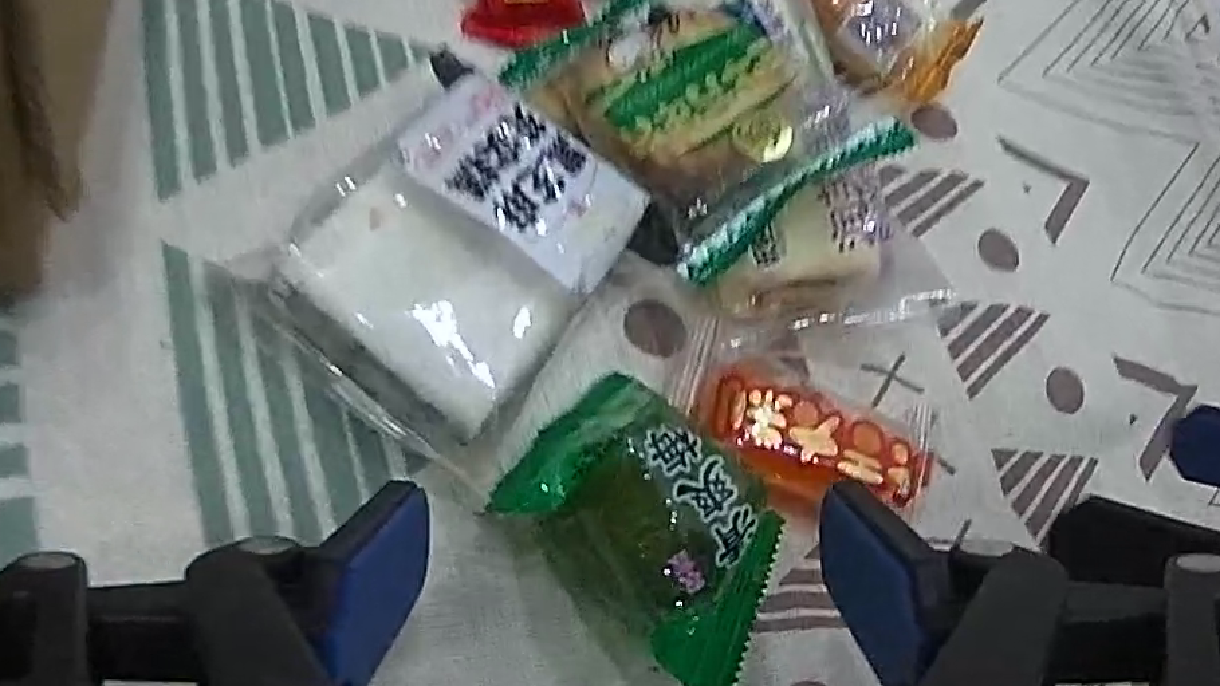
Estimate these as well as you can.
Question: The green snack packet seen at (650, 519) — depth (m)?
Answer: 0.16 m

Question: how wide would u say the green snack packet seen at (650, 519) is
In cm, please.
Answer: 5 cm

